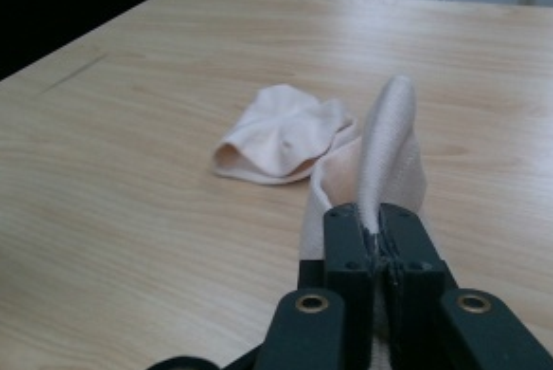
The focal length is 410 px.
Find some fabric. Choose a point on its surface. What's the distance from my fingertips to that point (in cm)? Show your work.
Where the fingertips would meet: at (367, 240), depth ≈ 11.2 cm
Fabric: at (288, 128), depth ≈ 27.8 cm
Forward = object depth - fingertip depth = 27.8 - 11.2 = 16.6 cm
Right of the fingertips ≈ -4.0 cm
Down from the fingertips ≈ -6.6 cm
Distance = √(forward² + right² + down²) = √(16.6² + (-4.0)² + (-6.6)²) = 18.3 cm
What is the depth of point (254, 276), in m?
0.220
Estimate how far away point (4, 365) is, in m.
0.199
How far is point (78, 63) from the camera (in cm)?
43.2
